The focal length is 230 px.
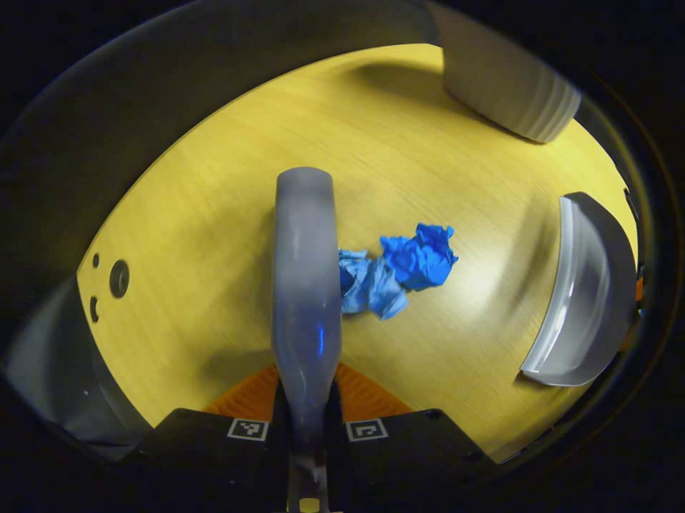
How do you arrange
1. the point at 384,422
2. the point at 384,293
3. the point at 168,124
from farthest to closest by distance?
the point at 168,124 > the point at 384,293 > the point at 384,422

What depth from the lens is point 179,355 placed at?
0.149 metres

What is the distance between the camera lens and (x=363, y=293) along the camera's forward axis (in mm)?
132

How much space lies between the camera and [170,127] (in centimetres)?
19.0

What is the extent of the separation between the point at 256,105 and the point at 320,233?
0.250 metres

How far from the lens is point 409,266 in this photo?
0.132 meters

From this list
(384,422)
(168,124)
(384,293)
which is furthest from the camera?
(168,124)

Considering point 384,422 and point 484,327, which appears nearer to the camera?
point 384,422

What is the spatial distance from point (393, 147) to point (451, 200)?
3.04 inches

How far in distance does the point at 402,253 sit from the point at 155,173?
0.998ft

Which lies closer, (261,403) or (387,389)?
(261,403)

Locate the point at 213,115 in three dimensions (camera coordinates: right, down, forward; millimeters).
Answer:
(-167, -229, 221)

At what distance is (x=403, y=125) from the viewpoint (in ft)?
0.645

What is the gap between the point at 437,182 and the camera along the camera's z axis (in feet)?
0.587

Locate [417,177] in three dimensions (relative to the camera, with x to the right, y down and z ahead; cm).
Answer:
(6.8, -7.8, 18.1)

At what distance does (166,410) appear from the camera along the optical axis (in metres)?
0.133

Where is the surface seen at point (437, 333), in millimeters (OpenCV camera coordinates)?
(73, 63, 151)

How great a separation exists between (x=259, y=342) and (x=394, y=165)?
0.655ft

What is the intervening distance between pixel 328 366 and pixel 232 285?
108 mm

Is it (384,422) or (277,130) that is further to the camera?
(277,130)

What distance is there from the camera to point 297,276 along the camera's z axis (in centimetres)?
10.6

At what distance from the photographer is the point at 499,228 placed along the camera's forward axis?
167mm

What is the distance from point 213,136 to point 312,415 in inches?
12.43
